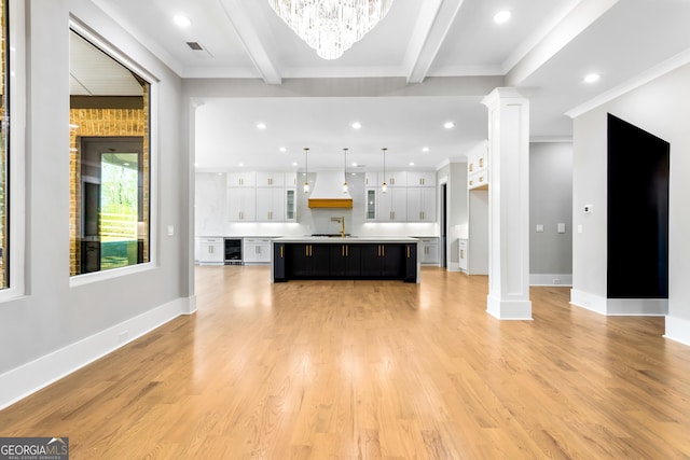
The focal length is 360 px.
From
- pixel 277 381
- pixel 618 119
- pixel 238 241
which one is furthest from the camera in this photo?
pixel 238 241

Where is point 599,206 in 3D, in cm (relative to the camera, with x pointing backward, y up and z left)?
(-466, 31, -334)

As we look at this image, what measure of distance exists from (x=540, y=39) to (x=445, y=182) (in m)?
6.03

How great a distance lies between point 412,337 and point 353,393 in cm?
134

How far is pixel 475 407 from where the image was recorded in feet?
7.00

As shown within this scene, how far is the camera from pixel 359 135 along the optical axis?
662 cm

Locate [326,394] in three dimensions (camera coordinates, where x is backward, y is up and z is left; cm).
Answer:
(-228, -106, 12)

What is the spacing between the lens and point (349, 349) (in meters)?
3.14

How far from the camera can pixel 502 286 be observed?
4.23m

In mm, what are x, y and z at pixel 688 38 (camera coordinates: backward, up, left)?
(-3105, 1674, -2995)

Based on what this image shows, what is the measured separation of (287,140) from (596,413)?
248 inches

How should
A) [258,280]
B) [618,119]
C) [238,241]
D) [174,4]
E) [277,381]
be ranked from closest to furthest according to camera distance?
[277,381] < [174,4] < [618,119] < [258,280] < [238,241]

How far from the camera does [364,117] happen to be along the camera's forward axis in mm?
5484

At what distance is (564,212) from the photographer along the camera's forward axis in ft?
21.9

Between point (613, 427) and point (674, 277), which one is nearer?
point (613, 427)

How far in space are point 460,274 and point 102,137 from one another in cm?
747

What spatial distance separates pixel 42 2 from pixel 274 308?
3692 millimetres

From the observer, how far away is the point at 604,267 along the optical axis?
4.57 m

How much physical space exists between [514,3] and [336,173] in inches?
293

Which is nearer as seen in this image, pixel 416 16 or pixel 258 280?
pixel 416 16

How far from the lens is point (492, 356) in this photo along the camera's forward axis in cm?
302

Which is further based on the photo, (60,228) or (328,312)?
(328,312)

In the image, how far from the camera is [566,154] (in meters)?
6.66
